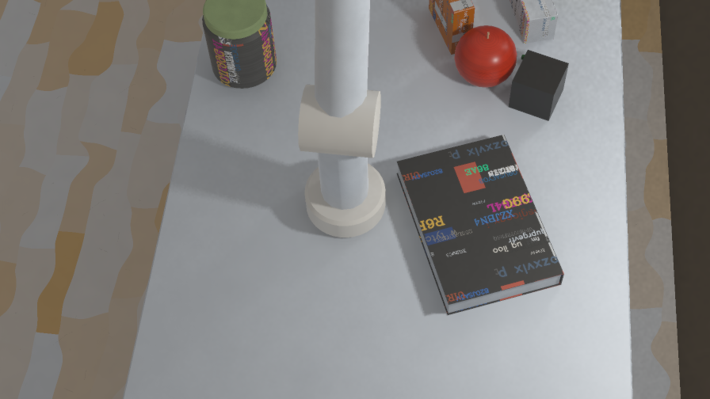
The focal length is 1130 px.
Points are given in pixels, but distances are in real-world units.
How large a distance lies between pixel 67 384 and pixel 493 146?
0.934 meters

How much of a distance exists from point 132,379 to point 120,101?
1.074 metres

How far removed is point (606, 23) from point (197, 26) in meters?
1.061

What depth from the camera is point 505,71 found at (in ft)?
4.617

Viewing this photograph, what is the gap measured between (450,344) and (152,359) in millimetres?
334

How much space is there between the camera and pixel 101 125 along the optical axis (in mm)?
2198

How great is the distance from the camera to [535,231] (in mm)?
1305

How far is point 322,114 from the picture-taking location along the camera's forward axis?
1.182 m

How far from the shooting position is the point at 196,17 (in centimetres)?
233.6

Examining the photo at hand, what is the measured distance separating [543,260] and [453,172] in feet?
0.508

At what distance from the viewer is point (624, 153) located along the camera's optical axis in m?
1.392

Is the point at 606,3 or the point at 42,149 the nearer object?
the point at 606,3

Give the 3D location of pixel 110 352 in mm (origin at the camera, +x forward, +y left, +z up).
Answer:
(1944, 421, -264)

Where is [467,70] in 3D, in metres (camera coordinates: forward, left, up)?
(1.409, -0.141, 0.162)

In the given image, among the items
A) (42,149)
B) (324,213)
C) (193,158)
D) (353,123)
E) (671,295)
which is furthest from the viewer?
(42,149)

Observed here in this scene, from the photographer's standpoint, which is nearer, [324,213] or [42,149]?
[324,213]

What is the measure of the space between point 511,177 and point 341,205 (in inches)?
8.15

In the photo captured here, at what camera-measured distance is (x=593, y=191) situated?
1.364 metres

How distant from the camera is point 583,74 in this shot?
1458 millimetres

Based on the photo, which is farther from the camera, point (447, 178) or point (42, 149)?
point (42, 149)

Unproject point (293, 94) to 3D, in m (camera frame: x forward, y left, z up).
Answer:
(1.454, 0.079, 0.135)

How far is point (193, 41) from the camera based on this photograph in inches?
90.67

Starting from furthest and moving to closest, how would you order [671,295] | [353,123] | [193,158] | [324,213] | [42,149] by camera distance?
[42,149] > [671,295] > [193,158] > [324,213] > [353,123]
